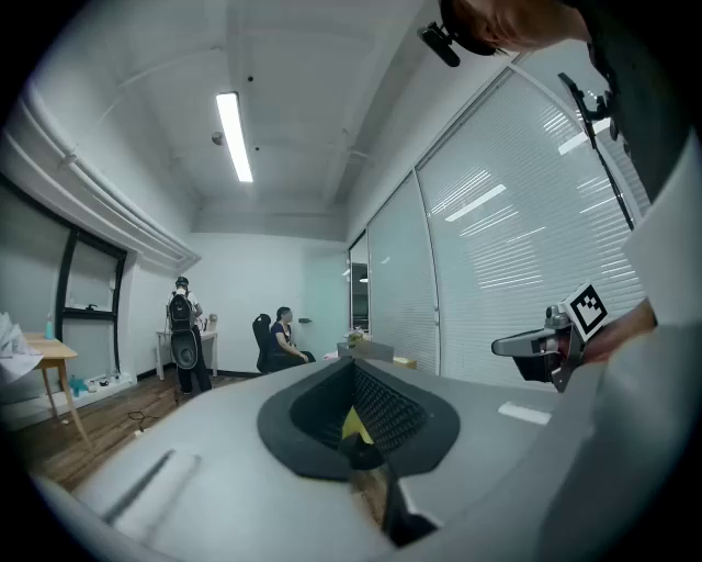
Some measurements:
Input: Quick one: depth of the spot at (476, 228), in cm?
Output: Maybe 81.9 centimetres.
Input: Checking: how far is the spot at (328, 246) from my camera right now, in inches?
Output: Roughly 130.1 inches from the viewpoint.
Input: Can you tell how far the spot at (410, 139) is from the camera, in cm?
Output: It's about 138.5 centimetres away.
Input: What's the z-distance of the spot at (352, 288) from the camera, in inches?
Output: Approximately 129.7 inches.
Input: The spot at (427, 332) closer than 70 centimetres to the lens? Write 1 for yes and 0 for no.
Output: 0
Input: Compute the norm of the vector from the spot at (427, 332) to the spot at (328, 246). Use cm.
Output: approx 260.2 centimetres
